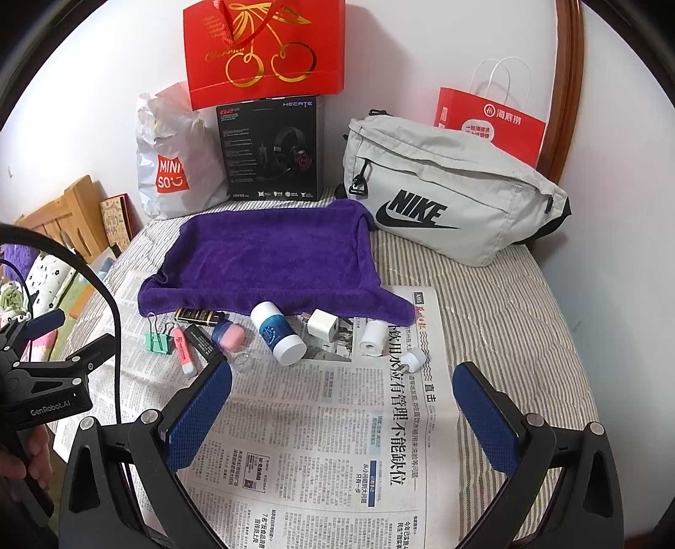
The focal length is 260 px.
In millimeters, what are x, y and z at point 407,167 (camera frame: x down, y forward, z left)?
(-194, 382, -105)

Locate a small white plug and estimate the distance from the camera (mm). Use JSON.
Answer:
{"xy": [411, 359], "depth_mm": 284}

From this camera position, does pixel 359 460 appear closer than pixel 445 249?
Yes

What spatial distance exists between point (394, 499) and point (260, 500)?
126 mm

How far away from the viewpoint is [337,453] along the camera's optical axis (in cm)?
21.3

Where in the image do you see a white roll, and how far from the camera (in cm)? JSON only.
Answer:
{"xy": [373, 336], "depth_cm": 29.7}

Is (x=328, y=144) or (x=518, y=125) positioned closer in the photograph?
(x=518, y=125)

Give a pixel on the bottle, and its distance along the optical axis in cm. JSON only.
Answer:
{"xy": [278, 335], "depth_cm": 27.2}

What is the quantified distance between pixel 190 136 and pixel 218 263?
27.2 cm

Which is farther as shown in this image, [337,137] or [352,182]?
[337,137]

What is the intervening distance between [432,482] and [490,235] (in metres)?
0.349

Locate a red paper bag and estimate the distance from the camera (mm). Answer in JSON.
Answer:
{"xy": [491, 125], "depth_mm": 373}

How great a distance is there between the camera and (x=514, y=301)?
1.175 ft

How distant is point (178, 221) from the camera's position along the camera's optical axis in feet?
1.630

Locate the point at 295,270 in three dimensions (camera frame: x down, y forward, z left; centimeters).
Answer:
(-2.6, 38.4, 7.1)

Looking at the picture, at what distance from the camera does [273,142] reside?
44.6cm

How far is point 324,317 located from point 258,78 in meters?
0.438

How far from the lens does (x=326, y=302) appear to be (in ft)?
1.039

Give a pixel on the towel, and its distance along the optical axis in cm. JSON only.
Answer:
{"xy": [270, 257], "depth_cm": 40.3}

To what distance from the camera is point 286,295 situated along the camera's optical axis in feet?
1.015

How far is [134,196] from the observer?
62.2 centimetres

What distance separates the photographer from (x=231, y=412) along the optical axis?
233 millimetres
